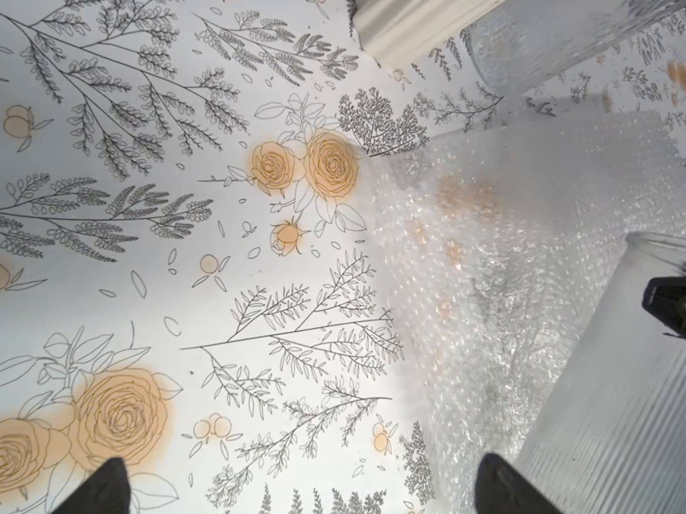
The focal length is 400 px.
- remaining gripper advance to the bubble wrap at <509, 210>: 24.5 centimeters
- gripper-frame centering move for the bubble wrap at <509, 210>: 17.7 centimeters right; 3.4 centimeters down
